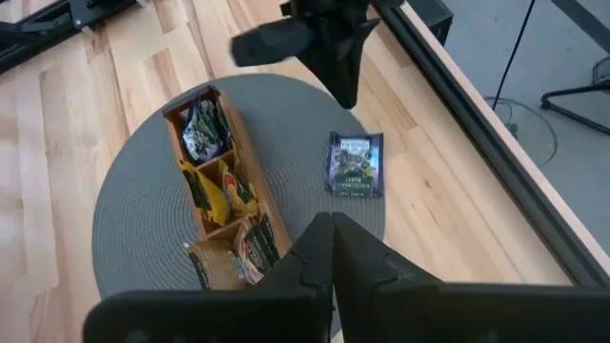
Which one is closer up, pixel (100, 312) or pixel (349, 191)?
=> Pixel (100, 312)
Tell me if pixel (588, 163) is beyond 70 cm from the camera. Write 1 for yes and 0 for no.
=> 1
Which object lies further away from the lens, pixel (595, 109) or pixel (355, 172)?
=> Pixel (595, 109)
pixel (89, 298) further from lens than pixel (569, 19)
Write 1 for yes and 0 for no.
=> 0
